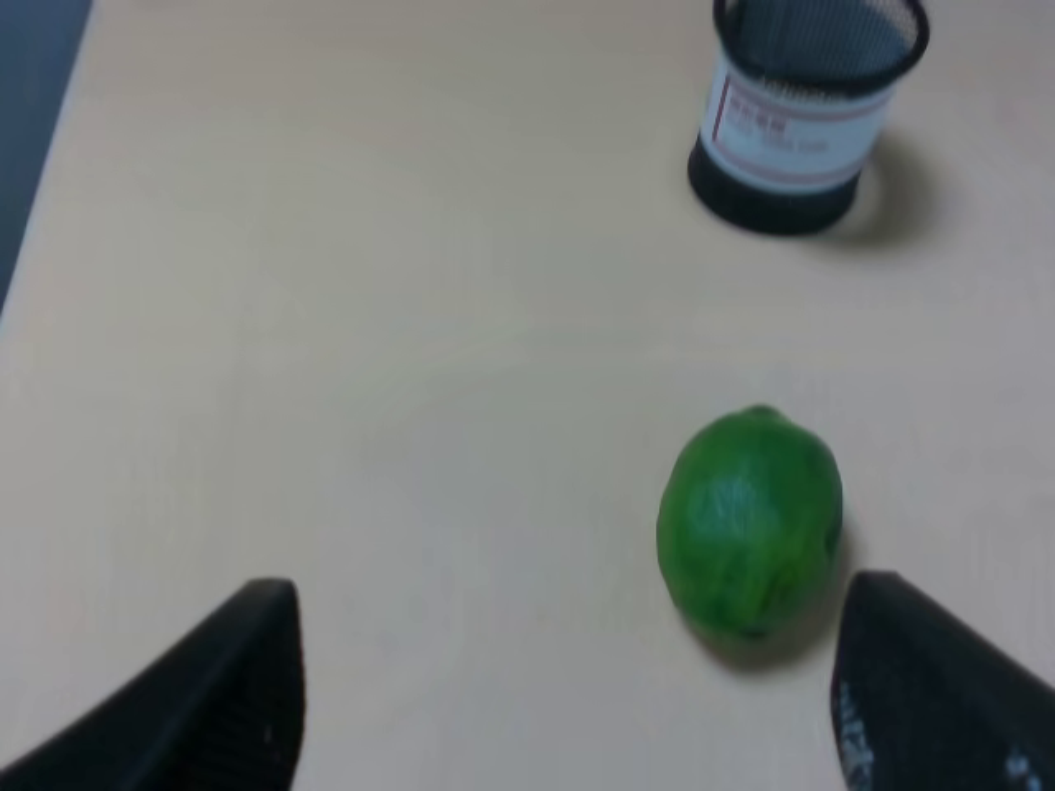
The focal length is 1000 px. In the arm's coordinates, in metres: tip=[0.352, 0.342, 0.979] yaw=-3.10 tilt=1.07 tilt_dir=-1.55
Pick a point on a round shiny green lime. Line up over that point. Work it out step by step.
Round shiny green lime: pixel (750, 524)
Where the gripper would land: below the picture
Offset right in the picture ≈ 0.071 m
Offset up in the picture ≈ 0.112 m
Picture right, in the arm's axes = (cos(yaw), sin(yaw)) = (cos(-3.10), sin(-3.10)) = (-0.999, -0.042)
Picture up, in the arm's axes = (-sin(yaw), cos(yaw)) = (0.042, -0.999)
Move = offset right × picture right + offset up × picture up = 0.071 × (-0.999, -0.042) + 0.112 × (0.042, -0.999) = (-0.066, -0.115) m
Target = tip + move = (0.352, 0.342) + (-0.066, -0.115) = (0.286, 0.227) m
Length of the move = √((-0.066)² + (-0.115)²) = 0.133 m
Lined up before moving (within 0.02 m)? 0.133 ≥ 0.02, so no
